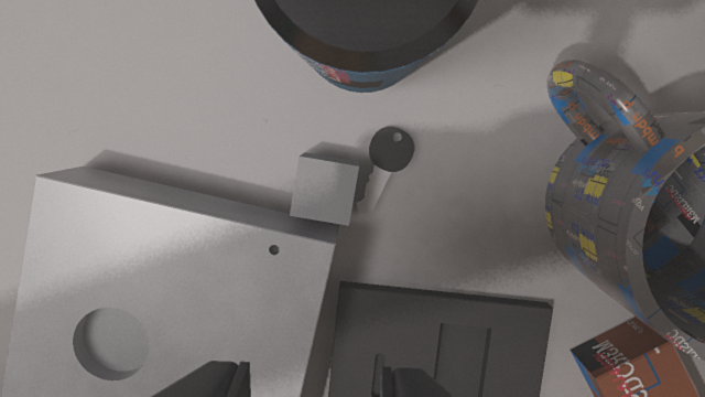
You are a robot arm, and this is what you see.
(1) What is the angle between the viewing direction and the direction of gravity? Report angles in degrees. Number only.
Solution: 8
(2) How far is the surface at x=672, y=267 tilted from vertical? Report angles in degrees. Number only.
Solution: 4
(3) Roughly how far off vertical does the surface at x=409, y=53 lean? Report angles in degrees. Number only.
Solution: 45
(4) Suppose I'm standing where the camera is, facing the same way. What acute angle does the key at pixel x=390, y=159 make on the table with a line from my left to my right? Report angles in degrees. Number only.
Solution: 65
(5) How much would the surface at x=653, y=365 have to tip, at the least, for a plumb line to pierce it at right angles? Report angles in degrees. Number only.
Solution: 0
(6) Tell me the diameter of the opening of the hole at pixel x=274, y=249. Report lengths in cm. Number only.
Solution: 0.4
